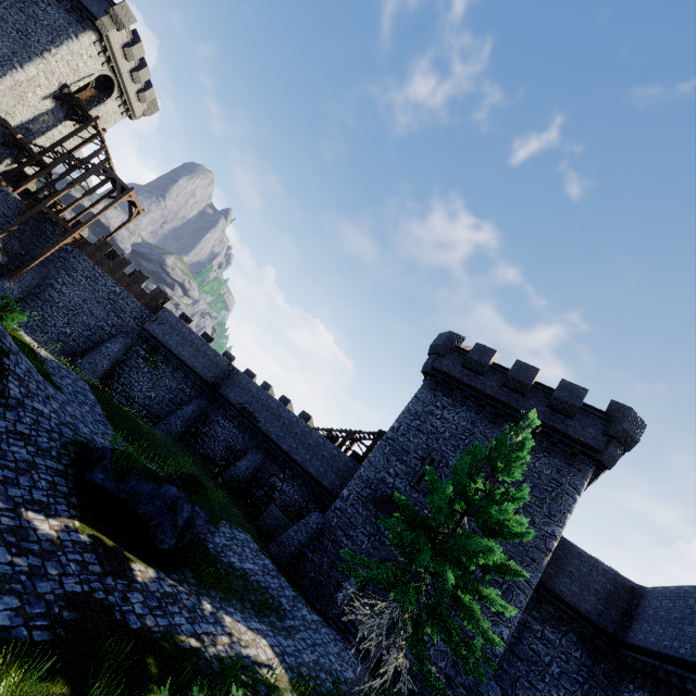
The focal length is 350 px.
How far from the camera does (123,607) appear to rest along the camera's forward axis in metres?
7.46

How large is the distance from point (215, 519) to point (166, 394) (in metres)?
21.6

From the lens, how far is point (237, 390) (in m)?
30.6

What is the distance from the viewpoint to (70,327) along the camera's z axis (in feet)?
94.9

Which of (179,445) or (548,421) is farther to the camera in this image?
(179,445)

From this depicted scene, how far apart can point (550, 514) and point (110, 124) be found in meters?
51.2

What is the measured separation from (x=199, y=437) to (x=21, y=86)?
102ft

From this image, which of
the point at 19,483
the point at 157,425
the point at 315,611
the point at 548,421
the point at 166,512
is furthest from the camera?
the point at 157,425

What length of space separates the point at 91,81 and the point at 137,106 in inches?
176

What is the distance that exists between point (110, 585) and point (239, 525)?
35.7 ft

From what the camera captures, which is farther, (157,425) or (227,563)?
(157,425)

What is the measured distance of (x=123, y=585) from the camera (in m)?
8.02

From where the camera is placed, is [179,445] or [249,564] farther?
[179,445]

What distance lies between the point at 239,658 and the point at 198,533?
423 cm

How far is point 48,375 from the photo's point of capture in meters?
16.1

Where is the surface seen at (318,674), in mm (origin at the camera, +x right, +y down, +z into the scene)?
(-965, 10550, 11234)

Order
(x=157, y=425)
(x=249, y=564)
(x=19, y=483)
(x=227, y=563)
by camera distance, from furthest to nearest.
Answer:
(x=157, y=425) > (x=249, y=564) > (x=227, y=563) > (x=19, y=483)

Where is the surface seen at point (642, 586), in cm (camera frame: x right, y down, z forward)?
(1339, 1087, 1584)

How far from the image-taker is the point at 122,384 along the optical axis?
29.7 metres

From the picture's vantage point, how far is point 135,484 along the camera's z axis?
34.7 ft

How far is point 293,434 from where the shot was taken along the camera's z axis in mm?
26641

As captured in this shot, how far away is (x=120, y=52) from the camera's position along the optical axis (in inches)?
1229

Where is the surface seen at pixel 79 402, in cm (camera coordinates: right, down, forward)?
(-1232, 253, 1600)
